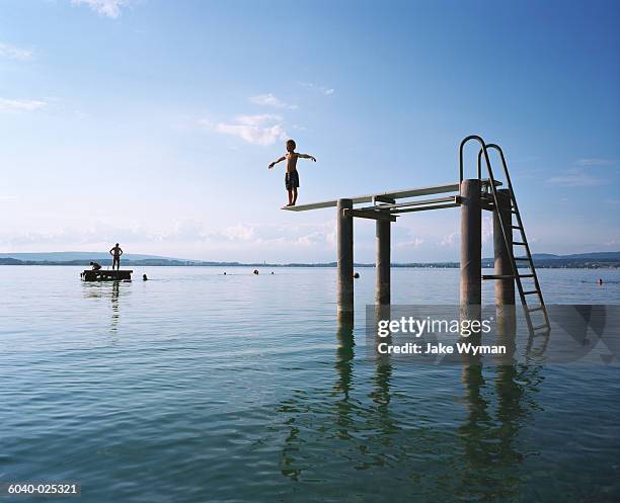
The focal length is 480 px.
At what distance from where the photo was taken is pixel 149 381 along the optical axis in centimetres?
1127

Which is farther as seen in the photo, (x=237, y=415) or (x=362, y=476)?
(x=237, y=415)

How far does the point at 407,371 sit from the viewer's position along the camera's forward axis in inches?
476

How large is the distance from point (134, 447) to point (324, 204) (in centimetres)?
1246

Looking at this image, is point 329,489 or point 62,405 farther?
point 62,405

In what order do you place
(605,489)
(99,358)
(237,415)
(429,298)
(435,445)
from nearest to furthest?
1. (605,489)
2. (435,445)
3. (237,415)
4. (99,358)
5. (429,298)

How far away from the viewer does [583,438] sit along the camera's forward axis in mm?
7266

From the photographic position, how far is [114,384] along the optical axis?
10.9 meters

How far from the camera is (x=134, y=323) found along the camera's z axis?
22984mm

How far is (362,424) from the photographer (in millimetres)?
8039

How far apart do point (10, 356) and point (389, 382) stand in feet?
38.1

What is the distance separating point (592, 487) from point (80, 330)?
19794mm

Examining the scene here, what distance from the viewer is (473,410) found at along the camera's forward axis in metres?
8.75

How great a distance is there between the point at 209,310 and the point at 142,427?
23334 mm

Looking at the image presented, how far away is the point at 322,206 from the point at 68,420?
12058mm

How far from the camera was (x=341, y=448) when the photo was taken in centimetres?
693

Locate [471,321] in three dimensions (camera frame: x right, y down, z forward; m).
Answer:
(4.19, 1.81, 12.41)

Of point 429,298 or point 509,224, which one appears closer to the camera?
point 509,224

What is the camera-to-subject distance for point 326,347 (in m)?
16.1

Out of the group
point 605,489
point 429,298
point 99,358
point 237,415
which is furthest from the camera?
point 429,298

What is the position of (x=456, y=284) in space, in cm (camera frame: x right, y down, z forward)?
(2296, 524, 7506)

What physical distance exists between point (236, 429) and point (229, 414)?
2.83 ft

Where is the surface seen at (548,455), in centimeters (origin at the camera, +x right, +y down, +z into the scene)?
(331, 284, 663)
